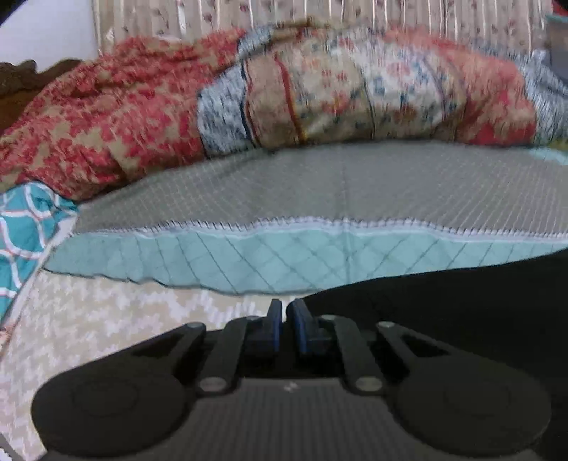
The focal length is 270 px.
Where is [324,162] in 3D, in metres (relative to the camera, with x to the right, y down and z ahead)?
(0.047, -0.112, 0.356)

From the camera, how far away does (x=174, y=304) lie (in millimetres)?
221

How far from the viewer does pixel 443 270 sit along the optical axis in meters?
0.198

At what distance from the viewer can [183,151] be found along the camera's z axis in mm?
380

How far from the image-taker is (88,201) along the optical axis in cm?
39.5

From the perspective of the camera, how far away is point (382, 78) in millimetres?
332

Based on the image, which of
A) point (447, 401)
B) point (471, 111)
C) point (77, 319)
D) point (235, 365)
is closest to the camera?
point (447, 401)

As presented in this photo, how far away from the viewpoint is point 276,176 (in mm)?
345

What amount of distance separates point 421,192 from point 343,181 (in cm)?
10.0

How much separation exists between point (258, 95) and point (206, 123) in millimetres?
91

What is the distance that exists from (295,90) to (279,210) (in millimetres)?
198

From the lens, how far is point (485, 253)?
0.221 m

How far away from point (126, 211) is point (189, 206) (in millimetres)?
117

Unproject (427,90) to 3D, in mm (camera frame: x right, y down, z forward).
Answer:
(212, -237, 323)

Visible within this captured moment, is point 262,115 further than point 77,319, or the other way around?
point 262,115

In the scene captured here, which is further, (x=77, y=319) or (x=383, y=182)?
(x=383, y=182)

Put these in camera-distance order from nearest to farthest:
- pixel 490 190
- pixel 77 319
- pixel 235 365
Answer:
pixel 235 365 → pixel 77 319 → pixel 490 190

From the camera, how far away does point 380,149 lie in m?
0.372

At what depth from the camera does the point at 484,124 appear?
1.123 ft

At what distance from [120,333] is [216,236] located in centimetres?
14.5

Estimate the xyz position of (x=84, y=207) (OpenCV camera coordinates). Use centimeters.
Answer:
(-39.5, -6.8, 38.9)

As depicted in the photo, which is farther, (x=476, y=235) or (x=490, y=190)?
(x=490, y=190)

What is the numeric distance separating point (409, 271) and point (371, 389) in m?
0.182
